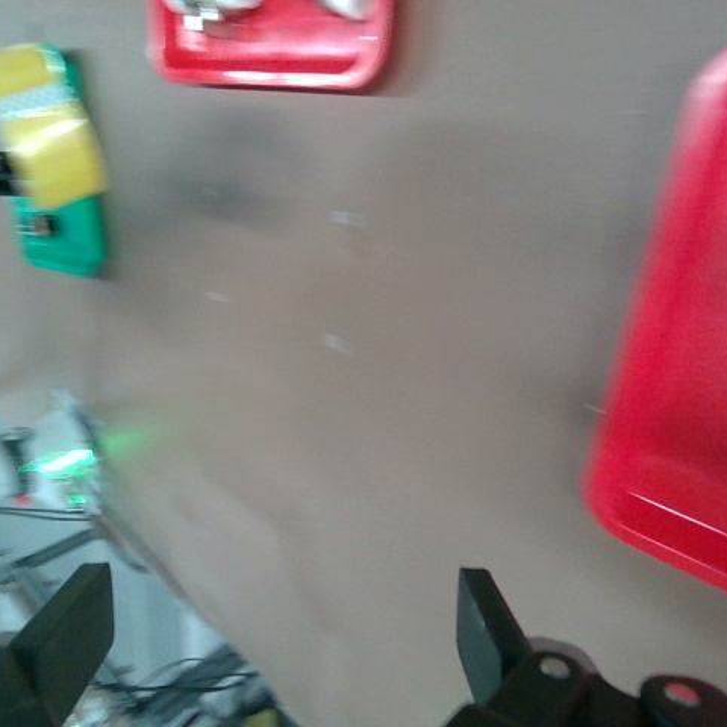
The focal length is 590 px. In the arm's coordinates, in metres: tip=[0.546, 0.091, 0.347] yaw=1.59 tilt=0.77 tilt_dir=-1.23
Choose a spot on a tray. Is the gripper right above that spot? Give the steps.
Tray: pixel (700, 461)
Where the gripper would land: (632, 332)
Offset right in the image ~ 0.051 m
Offset up in the image ~ -0.090 m
Image right, in the arm's axes = (cos(yaw), sin(yaw)) = (cos(1.59), sin(1.59)) = (-0.019, 1.000)
Image up, in the arm's axes = (-sin(yaw), cos(yaw)) = (-1.000, -0.019)
Move = offset right * image right + offset up * image up = 0.051 * (-0.019, 1.000) + (-0.090) * (-1.000, -0.019) = (0.089, 0.053) m
Goal = tip + move = (0.546, 0.091) + (0.089, 0.053) = (0.635, 0.144) m
Length of the move = sqrt(0.089**2 + 0.053**2) = 0.104 m
Lined up (within 0.02 m)? 0.104 >= 0.02, so no
